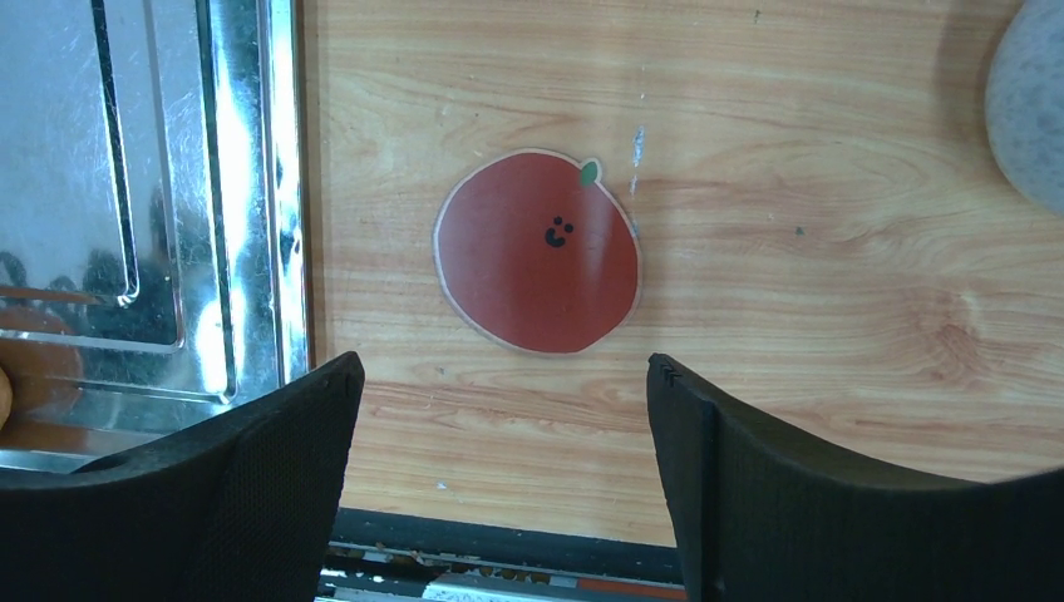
Q1. Is the width of the red apple coaster at (x=533, y=237) shorter than 0.2m? Return a boolean.
A1. True

Q2. If the robot picked up the speckled white mug at (x=1025, y=88), which way would it have to carry it in the image to reach the red apple coaster at (x=533, y=237), down or up?
A2. Down.

Q3. To get to the speckled white mug at (x=1025, y=88) in this view, which way must the red apple coaster at (x=533, y=237) slide, left or right?
A3. Right.

